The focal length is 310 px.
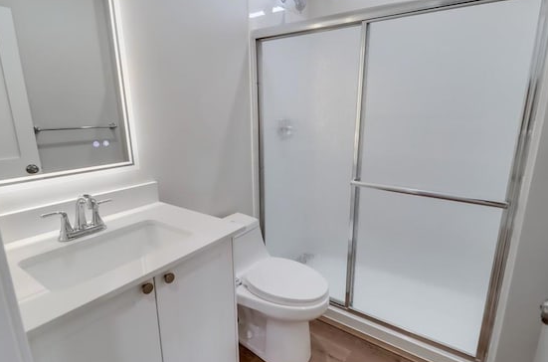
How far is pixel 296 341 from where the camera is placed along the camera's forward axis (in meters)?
1.57

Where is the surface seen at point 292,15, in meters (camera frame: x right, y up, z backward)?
(0.14, 1.19, -2.22)

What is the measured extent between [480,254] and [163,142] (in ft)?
6.97

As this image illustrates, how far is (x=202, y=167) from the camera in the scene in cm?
172

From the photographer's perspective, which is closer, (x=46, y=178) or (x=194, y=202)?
(x=46, y=178)

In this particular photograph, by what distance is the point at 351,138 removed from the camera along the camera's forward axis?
241 centimetres

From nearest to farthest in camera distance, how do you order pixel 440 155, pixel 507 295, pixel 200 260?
pixel 200 260
pixel 507 295
pixel 440 155

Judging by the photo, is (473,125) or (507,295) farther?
(473,125)

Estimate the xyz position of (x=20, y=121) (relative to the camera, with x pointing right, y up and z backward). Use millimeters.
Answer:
(-872, 203, -1114)

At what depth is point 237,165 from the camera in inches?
77.0

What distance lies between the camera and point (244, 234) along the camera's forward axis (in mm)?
1736

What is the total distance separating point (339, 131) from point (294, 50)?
0.71 m

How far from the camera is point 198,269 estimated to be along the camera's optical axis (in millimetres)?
1050

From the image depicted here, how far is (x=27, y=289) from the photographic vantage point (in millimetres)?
781

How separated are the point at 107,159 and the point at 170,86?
444mm

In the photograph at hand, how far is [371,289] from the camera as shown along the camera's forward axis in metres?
2.14

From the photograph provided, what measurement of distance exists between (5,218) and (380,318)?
1.84 meters

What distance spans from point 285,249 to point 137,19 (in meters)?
1.82

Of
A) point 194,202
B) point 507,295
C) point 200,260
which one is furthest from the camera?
point 194,202

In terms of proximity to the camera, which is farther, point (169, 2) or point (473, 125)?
point (473, 125)

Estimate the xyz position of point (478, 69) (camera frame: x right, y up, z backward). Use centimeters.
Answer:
(133, 72, -193)

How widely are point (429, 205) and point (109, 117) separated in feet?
6.79

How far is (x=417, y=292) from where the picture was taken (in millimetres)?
2166
